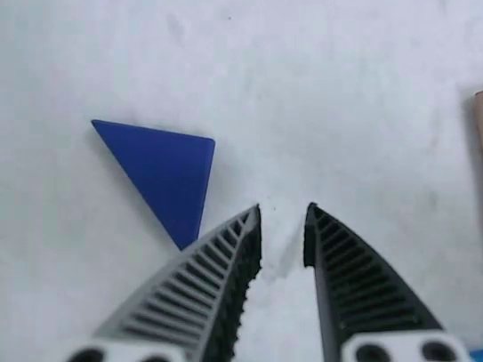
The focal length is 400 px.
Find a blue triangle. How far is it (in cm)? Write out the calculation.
Position in the image: (165, 166)
Endpoints: (135, 186), (203, 138)
Apparent size = sqrt((203 - 135)**2 + (186 - 138)**2) = 83 px
True size ~ 3.0 cm
Distance from the camera = focal length * true size / apparent size = 400 * 3.0 / 83 = 14.5 cm
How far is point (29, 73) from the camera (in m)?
0.15
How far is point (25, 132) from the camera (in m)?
0.15
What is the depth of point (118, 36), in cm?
15.8
